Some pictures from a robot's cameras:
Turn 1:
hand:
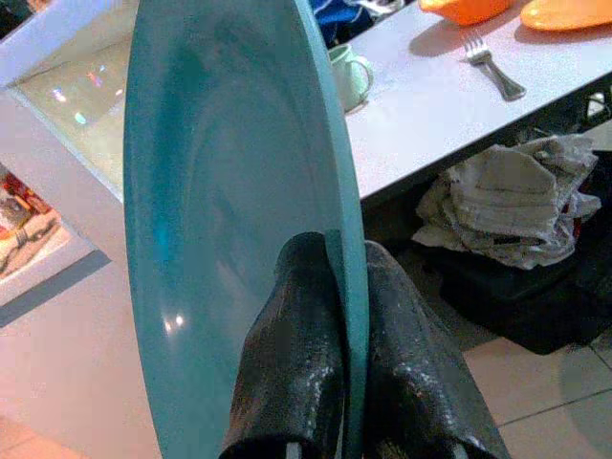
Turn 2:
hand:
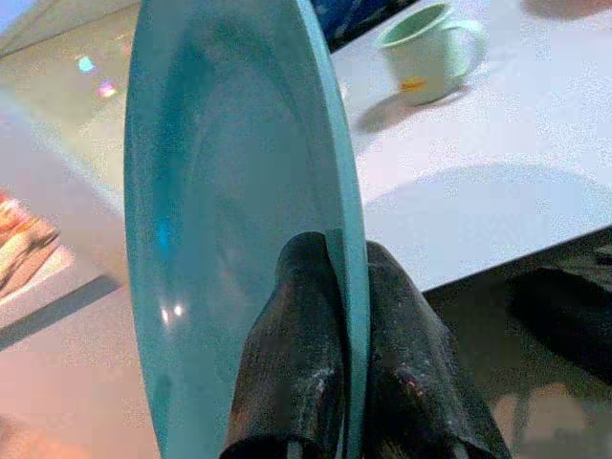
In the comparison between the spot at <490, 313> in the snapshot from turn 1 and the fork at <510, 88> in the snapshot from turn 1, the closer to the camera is the fork at <510, 88> in the snapshot from turn 1.
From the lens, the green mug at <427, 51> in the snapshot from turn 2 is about 381 mm away.
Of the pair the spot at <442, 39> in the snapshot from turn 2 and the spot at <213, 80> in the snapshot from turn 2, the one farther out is the spot at <442, 39> in the snapshot from turn 2.
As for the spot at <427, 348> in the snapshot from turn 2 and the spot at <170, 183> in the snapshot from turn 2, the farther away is the spot at <170, 183> in the snapshot from turn 2.
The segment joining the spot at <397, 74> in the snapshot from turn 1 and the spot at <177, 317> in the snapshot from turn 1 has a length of 507 mm.
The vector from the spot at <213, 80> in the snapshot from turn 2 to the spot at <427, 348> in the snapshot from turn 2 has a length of 127 mm.
